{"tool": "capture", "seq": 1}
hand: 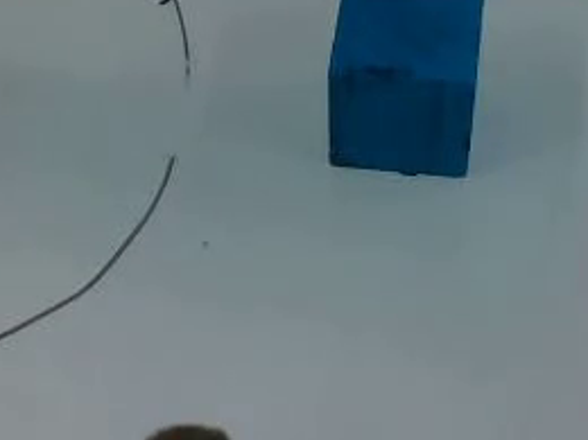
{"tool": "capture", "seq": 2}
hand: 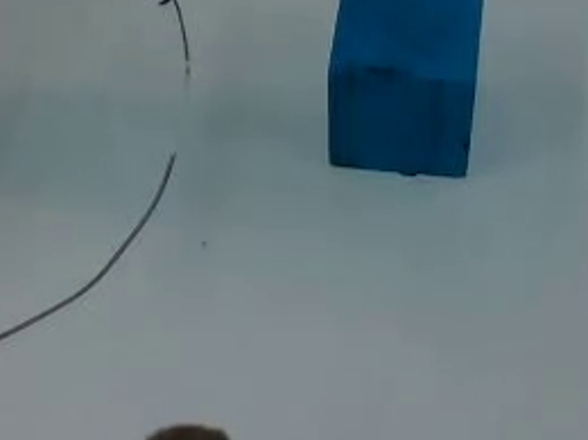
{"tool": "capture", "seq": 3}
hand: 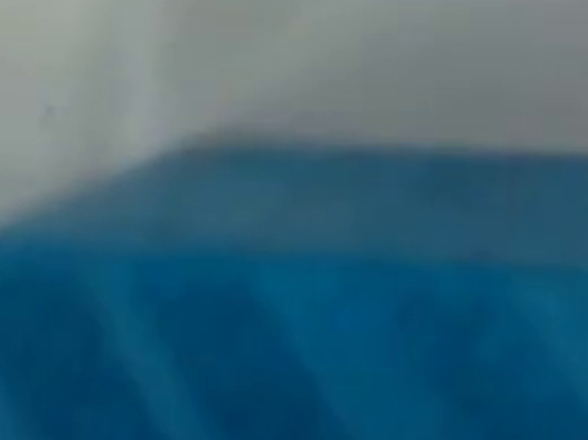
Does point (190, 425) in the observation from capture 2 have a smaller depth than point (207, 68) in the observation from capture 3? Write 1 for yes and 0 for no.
0
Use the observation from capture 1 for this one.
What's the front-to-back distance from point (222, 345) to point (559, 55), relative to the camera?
0.071 metres
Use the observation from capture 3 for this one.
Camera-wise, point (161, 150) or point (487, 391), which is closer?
point (487, 391)
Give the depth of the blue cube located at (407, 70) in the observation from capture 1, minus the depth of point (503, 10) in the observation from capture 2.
-0.087 metres
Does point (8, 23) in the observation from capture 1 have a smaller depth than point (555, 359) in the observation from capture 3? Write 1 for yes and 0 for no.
0
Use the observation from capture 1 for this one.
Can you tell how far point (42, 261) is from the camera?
0.466 metres
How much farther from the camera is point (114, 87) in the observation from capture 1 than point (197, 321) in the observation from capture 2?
0.068 metres
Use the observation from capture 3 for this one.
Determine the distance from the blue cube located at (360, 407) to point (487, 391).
0.008 metres
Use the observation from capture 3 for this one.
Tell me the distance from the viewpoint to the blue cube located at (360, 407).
0.087 metres
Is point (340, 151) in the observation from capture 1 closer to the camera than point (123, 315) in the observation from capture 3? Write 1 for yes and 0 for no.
0
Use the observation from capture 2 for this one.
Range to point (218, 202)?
0.477 metres
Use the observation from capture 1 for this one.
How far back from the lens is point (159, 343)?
0.442 metres
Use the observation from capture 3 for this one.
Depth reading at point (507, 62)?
0.125 metres
